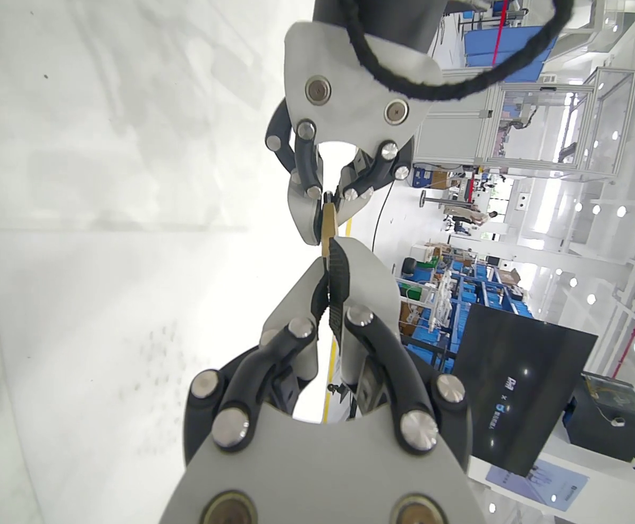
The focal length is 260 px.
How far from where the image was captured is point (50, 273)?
157 mm

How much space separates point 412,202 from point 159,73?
4.143m

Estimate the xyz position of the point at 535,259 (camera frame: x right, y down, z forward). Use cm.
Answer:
(526.6, -5.0, 586.5)

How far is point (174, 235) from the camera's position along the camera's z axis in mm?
225

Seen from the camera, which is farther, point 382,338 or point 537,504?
point 537,504

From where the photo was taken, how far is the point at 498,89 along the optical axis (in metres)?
2.416

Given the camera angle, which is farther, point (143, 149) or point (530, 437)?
point (530, 437)

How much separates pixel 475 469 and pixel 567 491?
2.825 ft

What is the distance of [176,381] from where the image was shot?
25.8 centimetres

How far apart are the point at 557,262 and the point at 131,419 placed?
312.31 inches

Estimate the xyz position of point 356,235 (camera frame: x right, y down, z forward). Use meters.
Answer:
(0.387, -0.249, 2.386)

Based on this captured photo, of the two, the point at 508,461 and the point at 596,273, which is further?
the point at 596,273

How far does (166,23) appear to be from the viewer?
0.579 feet

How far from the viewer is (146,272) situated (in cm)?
21.2

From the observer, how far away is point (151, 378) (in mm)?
234

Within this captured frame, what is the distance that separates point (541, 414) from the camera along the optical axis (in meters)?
1.785

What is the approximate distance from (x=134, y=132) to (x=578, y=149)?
3.600 metres

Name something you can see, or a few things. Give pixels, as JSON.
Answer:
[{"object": "lock", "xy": [326, 227]}]
